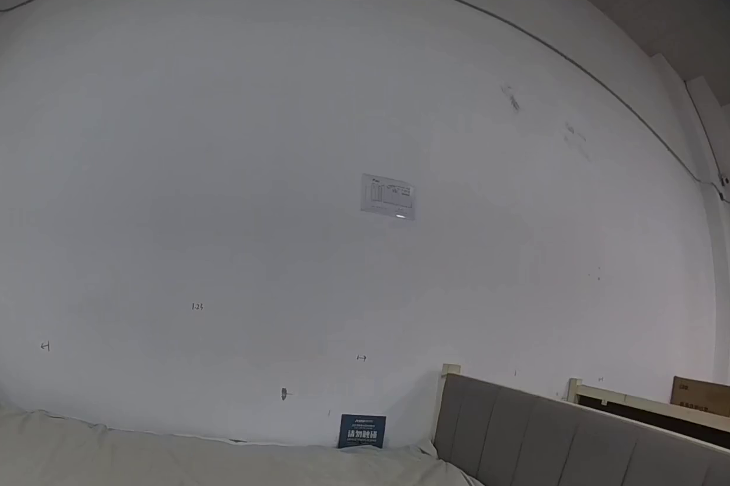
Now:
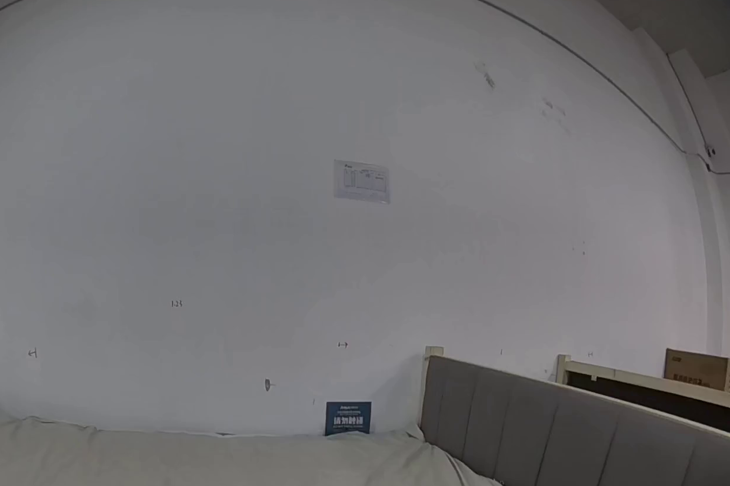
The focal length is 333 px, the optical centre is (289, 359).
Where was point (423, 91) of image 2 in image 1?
[450, 110]
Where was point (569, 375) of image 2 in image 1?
[579, 398]
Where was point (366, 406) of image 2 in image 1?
[380, 421]
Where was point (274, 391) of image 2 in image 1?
[289, 400]
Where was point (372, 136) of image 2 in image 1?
[399, 151]
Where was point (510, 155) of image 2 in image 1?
[532, 178]
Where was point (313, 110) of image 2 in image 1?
[342, 122]
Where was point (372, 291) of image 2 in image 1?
[393, 306]
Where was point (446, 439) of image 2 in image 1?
[461, 456]
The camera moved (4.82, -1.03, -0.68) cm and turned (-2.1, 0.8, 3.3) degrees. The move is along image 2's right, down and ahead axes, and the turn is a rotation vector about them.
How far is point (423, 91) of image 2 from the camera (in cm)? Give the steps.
Match in image 1: (450, 110)
Lens distortion: too large to triangulate
Depth by eye ~ 110.6 cm
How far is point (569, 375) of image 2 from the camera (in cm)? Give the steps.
Match in image 1: (579, 398)
Lens distortion: too large to triangulate
Depth by eye ~ 126.5 cm
